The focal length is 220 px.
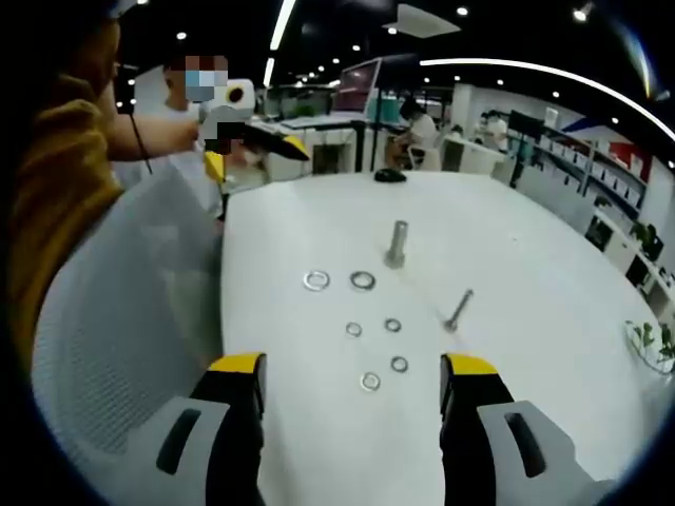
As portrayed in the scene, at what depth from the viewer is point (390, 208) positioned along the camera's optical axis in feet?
1.60

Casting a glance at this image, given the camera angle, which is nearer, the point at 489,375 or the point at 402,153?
the point at 489,375

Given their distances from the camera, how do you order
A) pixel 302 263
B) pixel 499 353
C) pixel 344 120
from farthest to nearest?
pixel 344 120
pixel 302 263
pixel 499 353

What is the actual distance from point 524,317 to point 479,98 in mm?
4919

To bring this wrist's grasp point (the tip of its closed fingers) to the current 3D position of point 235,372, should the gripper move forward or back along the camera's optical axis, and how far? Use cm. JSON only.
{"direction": "back", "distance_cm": 4.5}

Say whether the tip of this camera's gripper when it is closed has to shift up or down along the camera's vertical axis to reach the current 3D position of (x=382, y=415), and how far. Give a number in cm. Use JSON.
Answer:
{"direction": "down", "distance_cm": 7.5}

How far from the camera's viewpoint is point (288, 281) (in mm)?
286

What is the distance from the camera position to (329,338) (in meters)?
0.22

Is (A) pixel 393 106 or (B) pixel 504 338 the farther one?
(A) pixel 393 106

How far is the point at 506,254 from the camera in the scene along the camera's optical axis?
14.46 inches

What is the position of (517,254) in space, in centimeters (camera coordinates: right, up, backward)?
(36.1, 0.6, -37.0)

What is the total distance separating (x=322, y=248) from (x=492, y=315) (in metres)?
0.27

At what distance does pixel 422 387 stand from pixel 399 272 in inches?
6.62

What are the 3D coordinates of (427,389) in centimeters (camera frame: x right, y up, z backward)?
(7.8, -12.5, -17.5)

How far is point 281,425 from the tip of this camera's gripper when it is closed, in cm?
10.1

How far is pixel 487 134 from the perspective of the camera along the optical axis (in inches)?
112.50

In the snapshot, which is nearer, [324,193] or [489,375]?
[489,375]

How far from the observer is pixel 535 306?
0.26 m

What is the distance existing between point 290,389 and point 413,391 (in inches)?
4.48

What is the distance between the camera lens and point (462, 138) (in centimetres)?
331.4

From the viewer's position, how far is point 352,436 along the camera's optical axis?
0.14m

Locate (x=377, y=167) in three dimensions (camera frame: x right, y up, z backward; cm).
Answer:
(35.3, 102.3, -237.5)

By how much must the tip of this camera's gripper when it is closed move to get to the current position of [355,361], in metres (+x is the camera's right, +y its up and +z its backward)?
(0.006, -0.040, -0.077)

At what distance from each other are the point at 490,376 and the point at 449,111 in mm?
5109

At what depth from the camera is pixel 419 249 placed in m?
0.36

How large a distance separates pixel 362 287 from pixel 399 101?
7.292ft

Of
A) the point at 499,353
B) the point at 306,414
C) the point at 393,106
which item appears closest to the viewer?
the point at 306,414
